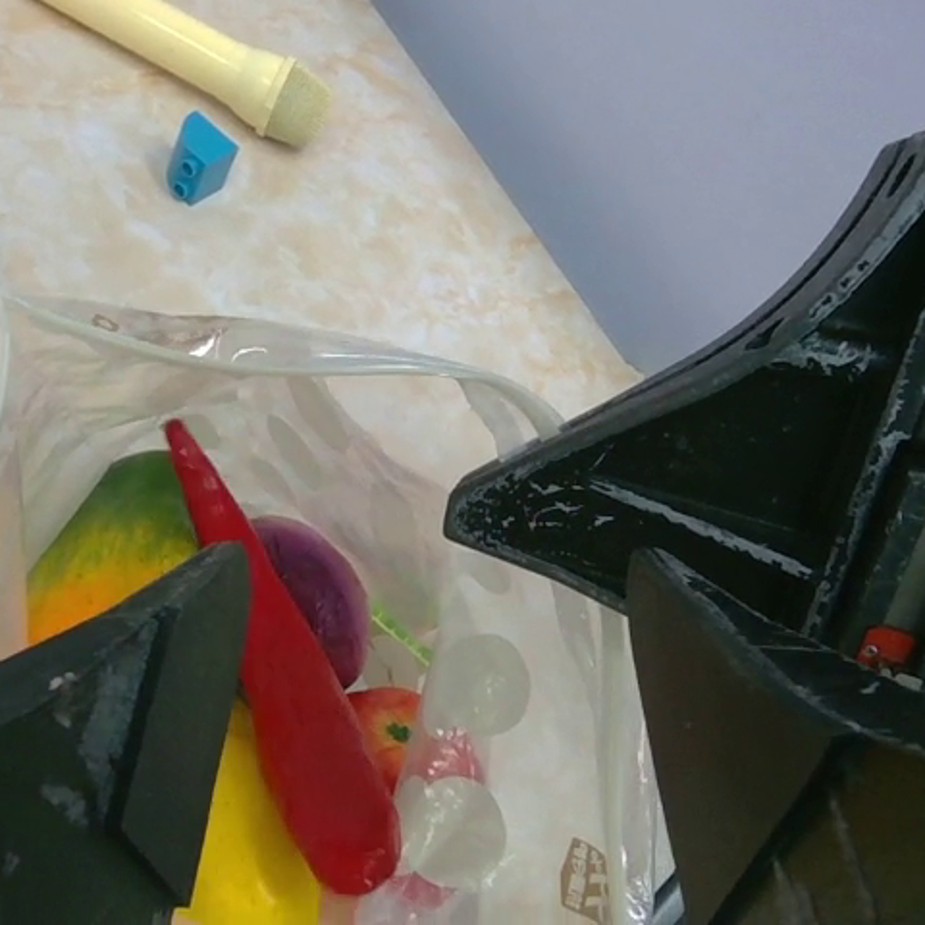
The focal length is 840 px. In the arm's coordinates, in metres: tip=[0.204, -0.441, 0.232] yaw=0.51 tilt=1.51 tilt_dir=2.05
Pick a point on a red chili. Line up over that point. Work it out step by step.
Red chili: at (330, 794)
Where the gripper would land: (135, 823)
Error right in the picture ≈ 0.026 m
Error up in the picture ≈ -0.012 m (measured in the arm's xy plane; from this camera angle, the point appears above the landing spot)
Picture right, in the arm's axes = (cos(yaw), sin(yaw)) = (cos(0.51), sin(0.51)) = (0.873, 0.488)
Picture up, in the arm's axes = (-sin(yaw), cos(yaw)) = (-0.488, 0.873)
Move = error right × picture right + error up × picture up = 0.026 × (0.873, 0.488) + (-0.012) × (-0.488, 0.873) = (0.029, 0.002) m
Target = tip + move = (0.204, -0.441) + (0.029, 0.002) = (0.233, -0.439) m
Distance to move = √(0.029² + 0.002²) = 0.029 m
Already lined up (within 0.02 m)? 0.029 ≥ 0.02, so no
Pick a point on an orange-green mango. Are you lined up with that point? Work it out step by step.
Orange-green mango: at (126, 540)
Where the gripper would land: (135, 823)
Error right in the picture ≈ -0.037 m
Error up in the picture ≈ 0.062 m
Picture right, in the arm's axes = (cos(yaw), sin(yaw)) = (cos(0.51), sin(0.51)) = (0.873, 0.488)
Picture up, in the arm's axes = (-sin(yaw), cos(yaw)) = (-0.488, 0.873)
Move = error right × picture right + error up × picture up = -0.037 × (0.873, 0.488) + 0.062 × (-0.488, 0.873) = (-0.063, 0.036) m
Target = tip + move = (0.204, -0.441) + (-0.063, 0.036) = (0.141, -0.405) m
Distance to move = √((-0.063)² + 0.036²) = 0.073 m
Lined up (within 0.02 m)? 0.073 ≥ 0.02, so no
